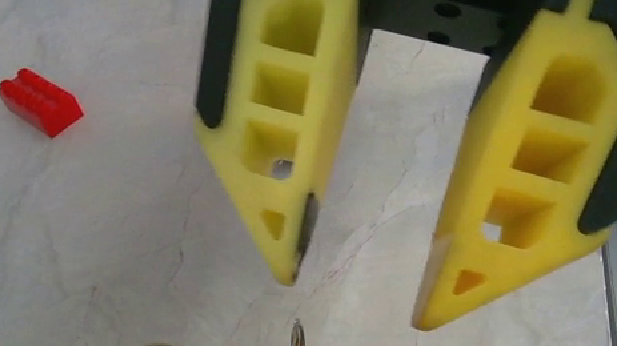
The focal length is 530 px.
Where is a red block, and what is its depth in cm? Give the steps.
Location: (31, 97)
Endpoints: (27, 121), (52, 82)
Apparent size = sqrt((52 - 27)**2 + (121 - 82)**2) = 46 px
Actual size ~ 3.5 cm
Depth = focal length * actual size / apparent size = 530 * 3.5 / 46 = 40.3 cm
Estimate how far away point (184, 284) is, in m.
0.302
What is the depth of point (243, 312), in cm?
28.7
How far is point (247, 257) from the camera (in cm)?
30.8
